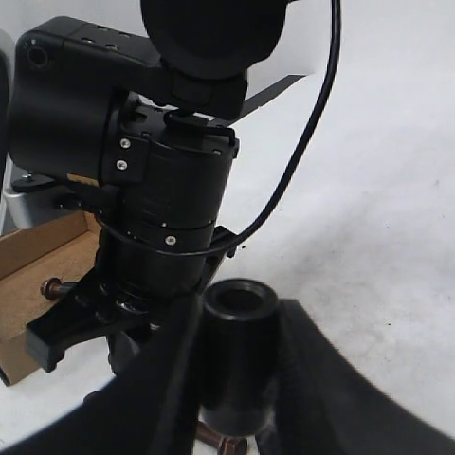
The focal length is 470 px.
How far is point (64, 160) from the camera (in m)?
0.228
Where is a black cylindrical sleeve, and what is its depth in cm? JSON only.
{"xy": [238, 328], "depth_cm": 10.1}
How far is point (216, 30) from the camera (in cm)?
20.4
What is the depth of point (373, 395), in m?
0.075
